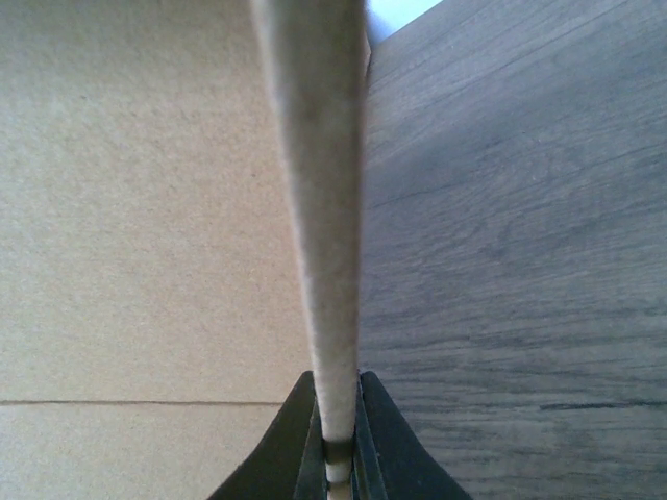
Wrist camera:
Which lies at a shorter distance from the camera: pixel (416, 256) or pixel (510, 226)? Answer: pixel (510, 226)
What distance is there between pixel (509, 119) and pixel (510, 226)? Answer: ~0.084 meters
What's the camera depth reading for pixel (443, 260)? Answer: ~0.223 meters
How much distance lies between pixel (394, 420) and pixel (375, 40), point to point? Answer: ~0.494 meters
